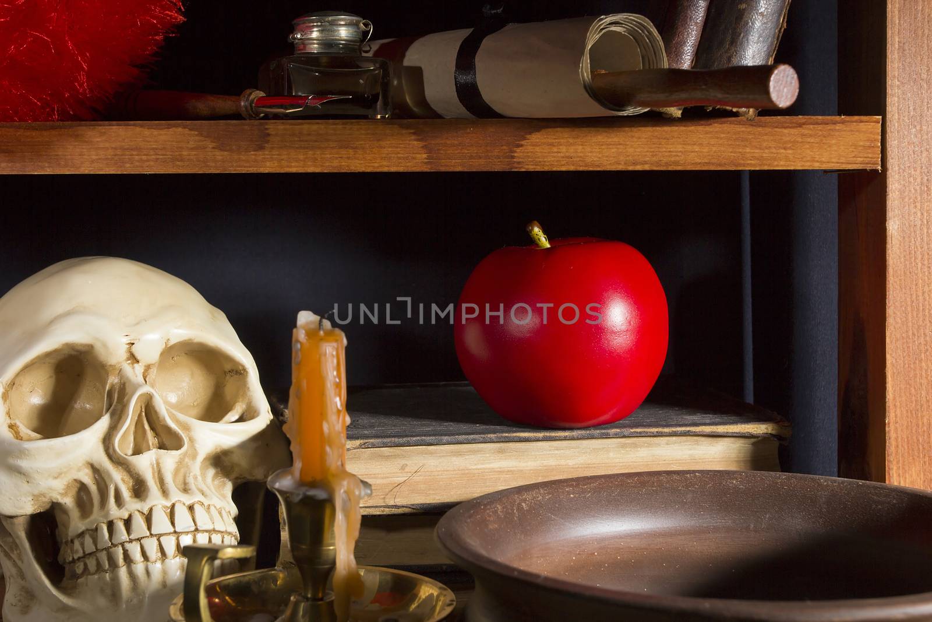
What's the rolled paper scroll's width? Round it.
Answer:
3 centimeters
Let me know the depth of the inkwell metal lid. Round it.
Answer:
56 centimeters
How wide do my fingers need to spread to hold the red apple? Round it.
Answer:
8 centimeters
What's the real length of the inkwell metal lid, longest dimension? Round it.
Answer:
3 centimeters
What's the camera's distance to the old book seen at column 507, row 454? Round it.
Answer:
54 centimeters
